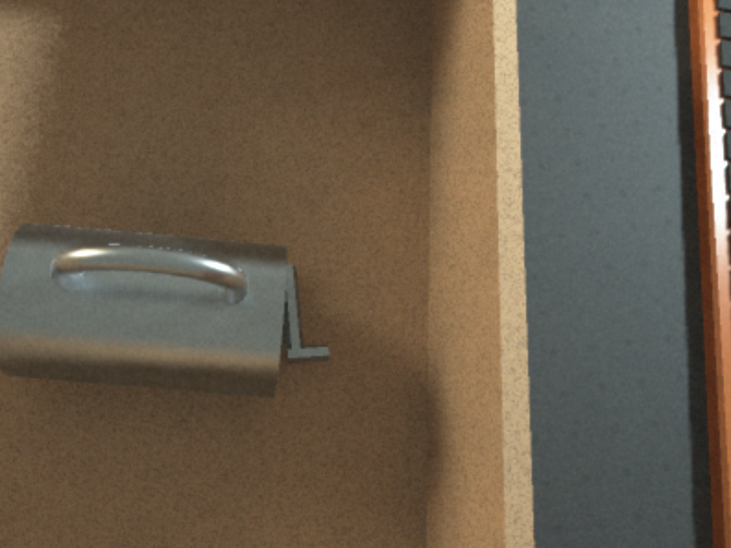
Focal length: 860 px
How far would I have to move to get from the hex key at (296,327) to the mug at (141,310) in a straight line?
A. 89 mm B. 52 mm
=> A
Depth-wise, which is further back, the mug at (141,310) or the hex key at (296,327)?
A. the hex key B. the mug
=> A
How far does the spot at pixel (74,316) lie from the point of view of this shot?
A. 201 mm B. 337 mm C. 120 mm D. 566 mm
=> B
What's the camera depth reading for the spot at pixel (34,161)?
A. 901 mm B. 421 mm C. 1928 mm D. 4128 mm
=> B
